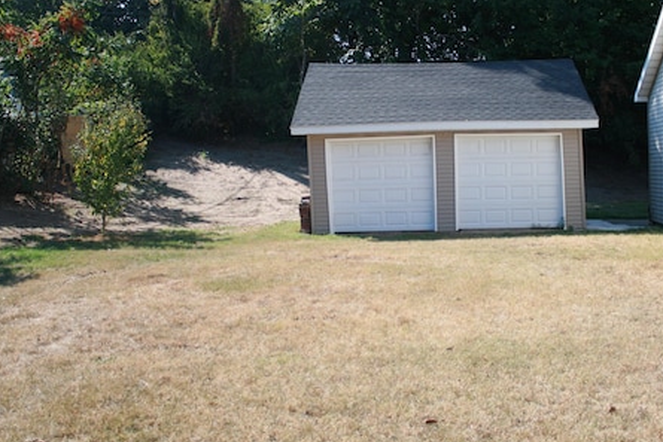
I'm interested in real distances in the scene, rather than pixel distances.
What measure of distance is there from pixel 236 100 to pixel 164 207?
752 cm

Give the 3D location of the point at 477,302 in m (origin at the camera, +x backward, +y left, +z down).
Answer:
(-7.70, -1.62, 0.91)

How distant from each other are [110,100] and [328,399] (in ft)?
57.5

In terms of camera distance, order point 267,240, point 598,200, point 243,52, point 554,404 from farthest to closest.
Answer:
point 243,52 > point 598,200 > point 267,240 > point 554,404

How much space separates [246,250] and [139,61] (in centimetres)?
1574

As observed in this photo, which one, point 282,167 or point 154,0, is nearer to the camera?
point 282,167

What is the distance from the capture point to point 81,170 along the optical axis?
14268 mm

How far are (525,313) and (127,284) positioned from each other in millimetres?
5112

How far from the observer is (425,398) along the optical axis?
192 inches

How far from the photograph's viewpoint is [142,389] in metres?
5.24

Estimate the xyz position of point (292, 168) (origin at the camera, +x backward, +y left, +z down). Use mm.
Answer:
(-24885, 1362, -1859)

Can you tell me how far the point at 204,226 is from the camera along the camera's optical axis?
17671 millimetres

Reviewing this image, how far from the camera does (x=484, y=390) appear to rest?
4968mm

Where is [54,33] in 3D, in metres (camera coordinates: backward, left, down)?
(-15.57, 6.06, -4.12)

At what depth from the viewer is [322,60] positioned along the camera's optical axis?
27.0m

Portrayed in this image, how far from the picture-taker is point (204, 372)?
5584mm

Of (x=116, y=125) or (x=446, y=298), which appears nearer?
(x=446, y=298)

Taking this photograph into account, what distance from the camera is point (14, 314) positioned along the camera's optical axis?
25.5 ft

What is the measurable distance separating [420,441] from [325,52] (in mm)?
24101

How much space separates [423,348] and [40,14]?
3778cm

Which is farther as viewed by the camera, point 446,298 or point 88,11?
point 88,11

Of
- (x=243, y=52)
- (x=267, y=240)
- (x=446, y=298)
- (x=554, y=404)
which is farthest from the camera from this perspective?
(x=243, y=52)

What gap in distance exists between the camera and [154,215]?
1902 cm
